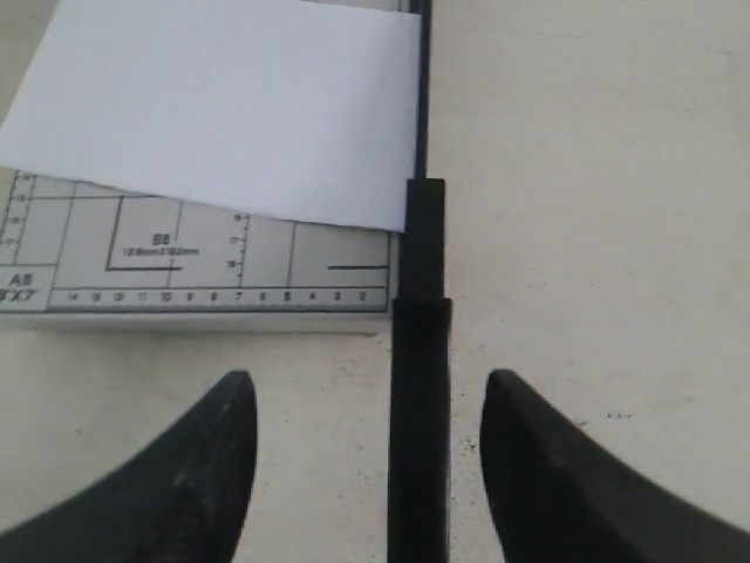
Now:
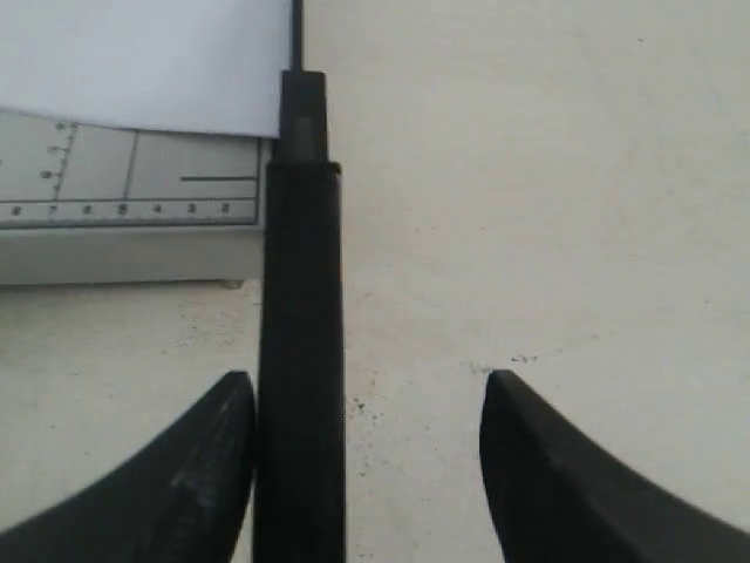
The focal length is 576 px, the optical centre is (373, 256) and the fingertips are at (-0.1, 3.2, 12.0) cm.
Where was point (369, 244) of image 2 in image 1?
[484, 298]
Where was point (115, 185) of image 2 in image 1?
[281, 274]
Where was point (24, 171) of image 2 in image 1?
[214, 260]
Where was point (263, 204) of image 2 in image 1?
[392, 294]
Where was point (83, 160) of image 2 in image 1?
[257, 249]
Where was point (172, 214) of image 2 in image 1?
[323, 301]
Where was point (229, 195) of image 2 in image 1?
[365, 283]
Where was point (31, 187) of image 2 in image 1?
[221, 275]
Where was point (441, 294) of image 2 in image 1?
[546, 350]
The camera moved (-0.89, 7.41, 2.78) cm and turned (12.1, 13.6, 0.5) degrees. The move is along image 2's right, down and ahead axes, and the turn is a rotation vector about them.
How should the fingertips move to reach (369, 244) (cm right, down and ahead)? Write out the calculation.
Same point in image 1: (484, 298)
Lens distortion: small
Corrected for the turn = (484, 298) rotated by (-12.1, -13.6, -0.5) degrees = (348, 422)
Disparity in y = 422 - 244 = 178 px
Pixels from centre = 422 - 256 = 166 px
Depth = (focal length × move down - pixels from centre × move ahead) / disparity = (576 × 7.41 - 166 × 2.78) / 178 = (4268.16 - 461.48) / 178 = 3806.68 / 178 = 21.4 cm
Right of the camera = (x - centre x) × depth / focal length = (369 - 373) × 21.4 / 576 = -0.1 cm
Down from the camera = (y - centre y) × depth / focal length = (244 - 256) × 21.4 / 576 = -0.4 cm
Offset = (right, down, depth) - fingertips = (-0.1, -0.4, 21.4) - (-0.1, 3.2, 12.0) = (0.0, -3.6, 9.4) cm
Between the fingers? no
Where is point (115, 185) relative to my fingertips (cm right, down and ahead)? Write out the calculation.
Same point in image 1: (281, 274)
Lens distortion: small
Corrected for the turn = (281, 274) rotated by (-12.1, -13.6, -0.5) degrees = (127, 406)
Disparity in y = 406 - 185 = 221 px
Pixels from centre = 406 - 256 = 150 px
Depth = (focal length × move down - pixels from centre × move ahead) / disparity = (576 × 7.41 - 150 × 2.78) / 221 = (4268.16 - 417) / 221 = 3851.16 / 221 = 17.4 cm
Right of the camera = (x - centre x) × depth / focal length = (115 - 373) × 17.4 / 576 = -7.8 cm
Down from the camera = (y - centre y) × depth / focal length = (185 - 256) × 17.4 / 576 = -2.1 cm
Offset = (right, down, depth) - fingertips = (-7.8, -2.1, 17.4) - (-0.1, 3.2, 12.0) = (-7.7, -5.3, 5.4) cm
Between the fingers? no
